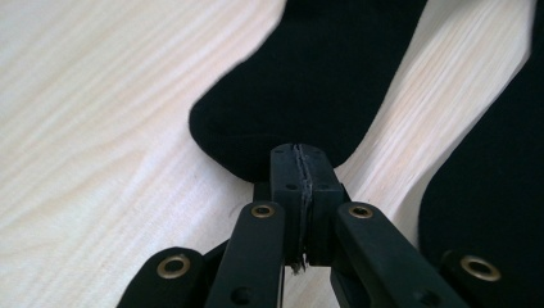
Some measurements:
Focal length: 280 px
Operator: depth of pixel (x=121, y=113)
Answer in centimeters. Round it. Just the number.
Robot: 16
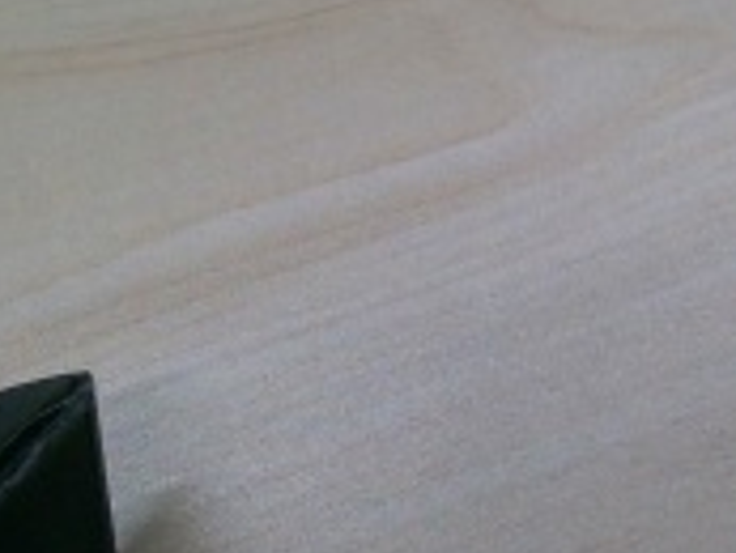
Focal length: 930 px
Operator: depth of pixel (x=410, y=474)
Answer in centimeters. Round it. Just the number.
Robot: 10
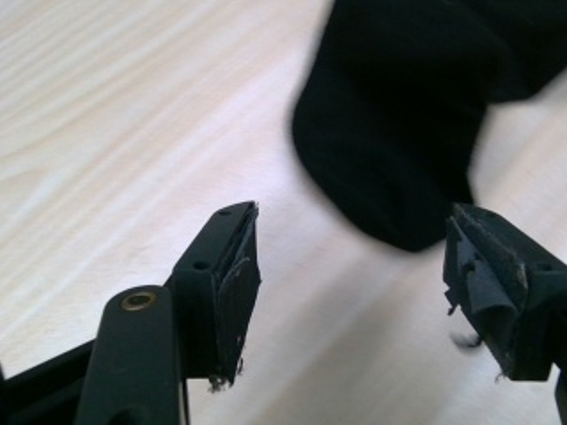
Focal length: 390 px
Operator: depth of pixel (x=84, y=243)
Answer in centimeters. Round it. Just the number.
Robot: 16
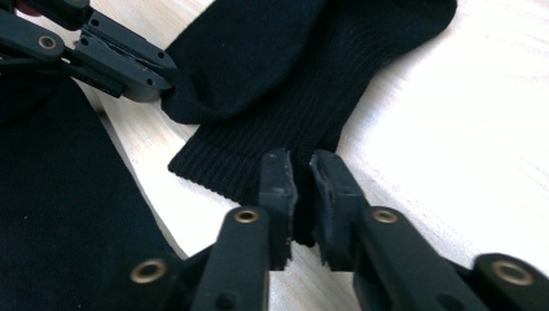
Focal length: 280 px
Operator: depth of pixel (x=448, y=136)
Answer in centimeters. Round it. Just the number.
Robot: 11
